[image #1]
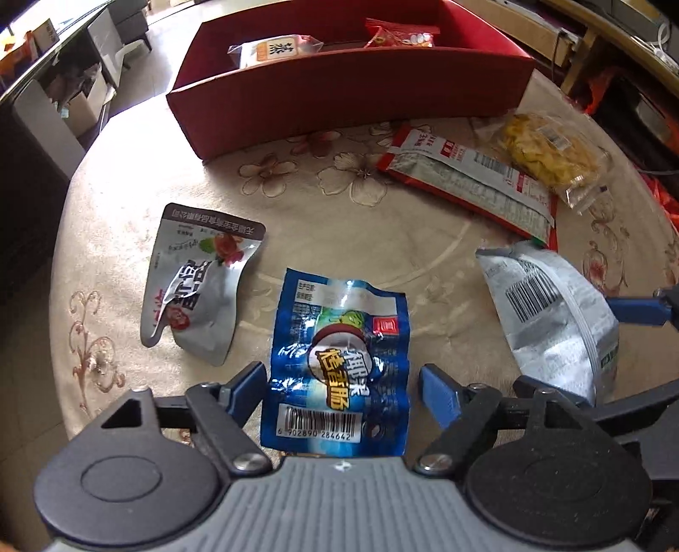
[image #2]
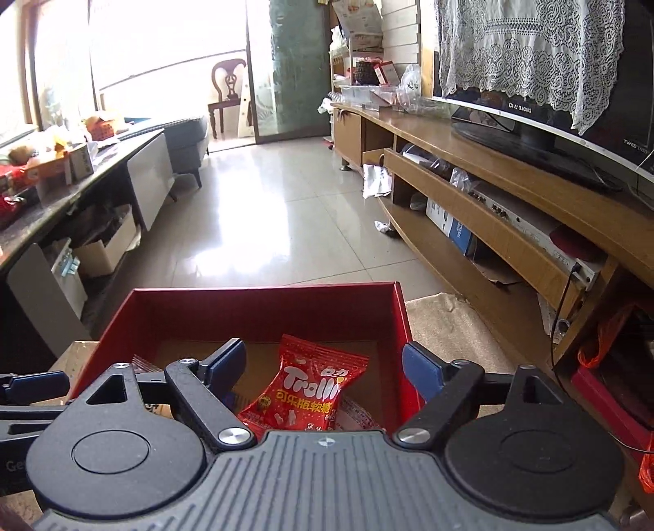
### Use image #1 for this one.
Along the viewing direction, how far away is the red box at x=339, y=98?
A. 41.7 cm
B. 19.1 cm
B

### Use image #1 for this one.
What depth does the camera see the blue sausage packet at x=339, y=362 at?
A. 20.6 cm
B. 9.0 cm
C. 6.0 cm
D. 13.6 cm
D

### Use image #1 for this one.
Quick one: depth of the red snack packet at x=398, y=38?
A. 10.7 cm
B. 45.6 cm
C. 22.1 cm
C

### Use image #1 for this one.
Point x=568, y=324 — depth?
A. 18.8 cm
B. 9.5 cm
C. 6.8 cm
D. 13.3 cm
D

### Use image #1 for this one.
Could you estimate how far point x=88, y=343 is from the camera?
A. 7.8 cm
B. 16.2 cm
B

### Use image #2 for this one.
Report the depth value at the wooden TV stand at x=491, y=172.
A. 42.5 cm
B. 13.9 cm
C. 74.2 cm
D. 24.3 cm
A

